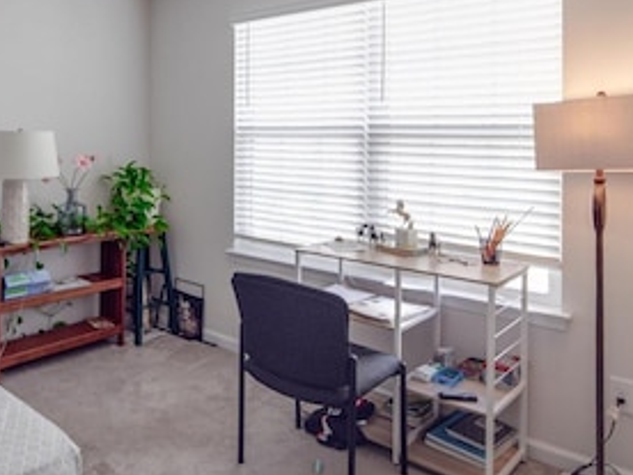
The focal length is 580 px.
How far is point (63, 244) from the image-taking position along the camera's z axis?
3.32 m

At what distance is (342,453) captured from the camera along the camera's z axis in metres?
2.87

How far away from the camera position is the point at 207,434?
287cm

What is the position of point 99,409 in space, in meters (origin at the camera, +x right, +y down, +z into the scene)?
(-1.12, 0.85, 2.96)

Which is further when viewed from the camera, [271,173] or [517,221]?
[271,173]

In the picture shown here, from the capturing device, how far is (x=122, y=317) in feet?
12.5

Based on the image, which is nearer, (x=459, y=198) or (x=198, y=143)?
(x=459, y=198)

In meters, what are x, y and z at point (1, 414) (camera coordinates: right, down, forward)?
(-0.86, 0.48, 1.54)

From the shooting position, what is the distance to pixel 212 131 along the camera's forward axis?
3855mm

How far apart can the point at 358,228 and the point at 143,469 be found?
1.61m

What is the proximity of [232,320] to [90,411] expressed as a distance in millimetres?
1193

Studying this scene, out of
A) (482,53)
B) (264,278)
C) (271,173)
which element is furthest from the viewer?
(271,173)

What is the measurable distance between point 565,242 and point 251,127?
1844 mm

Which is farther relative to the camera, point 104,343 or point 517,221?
point 104,343

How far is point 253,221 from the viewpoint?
381 centimetres

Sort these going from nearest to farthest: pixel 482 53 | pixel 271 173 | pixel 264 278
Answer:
pixel 264 278
pixel 482 53
pixel 271 173

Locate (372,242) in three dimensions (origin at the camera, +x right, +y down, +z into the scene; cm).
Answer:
(24, -1, 312)

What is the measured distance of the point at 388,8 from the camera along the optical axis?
309cm

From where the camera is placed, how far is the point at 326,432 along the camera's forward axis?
115 inches

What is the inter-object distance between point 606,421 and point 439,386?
25.5 inches

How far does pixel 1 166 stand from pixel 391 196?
212cm

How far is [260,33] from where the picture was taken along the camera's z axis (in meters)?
3.58

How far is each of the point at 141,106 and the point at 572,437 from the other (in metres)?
3.12
